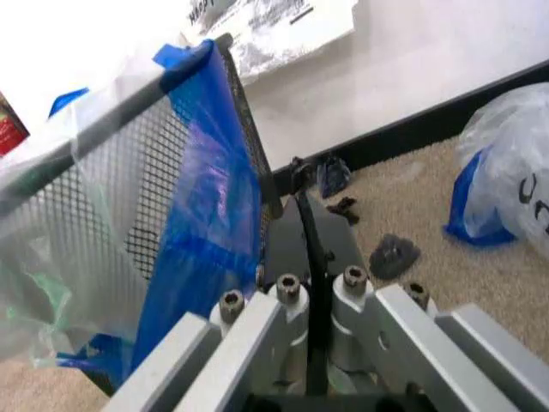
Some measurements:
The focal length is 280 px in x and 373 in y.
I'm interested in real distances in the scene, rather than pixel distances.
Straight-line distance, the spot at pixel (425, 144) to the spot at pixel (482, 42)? Approx. 13.5 centimetres.
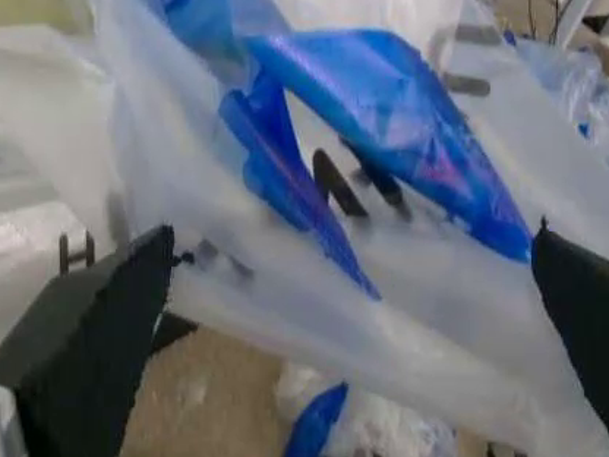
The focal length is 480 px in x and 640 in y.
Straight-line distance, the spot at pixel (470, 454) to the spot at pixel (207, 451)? Approx. 36.0 centimetres.
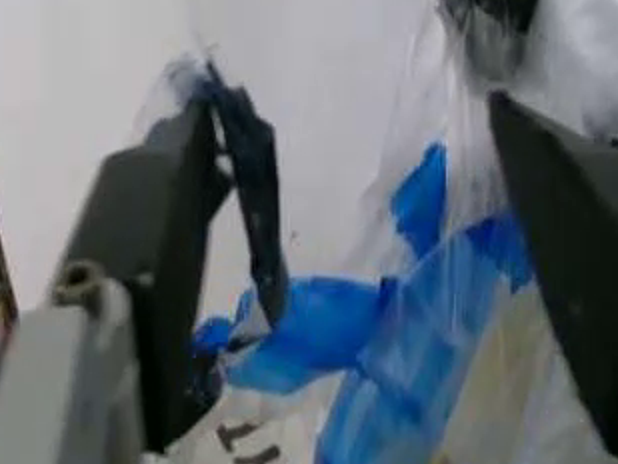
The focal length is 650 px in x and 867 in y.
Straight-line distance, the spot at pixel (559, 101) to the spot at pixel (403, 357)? Approx. 14.5 centimetres.
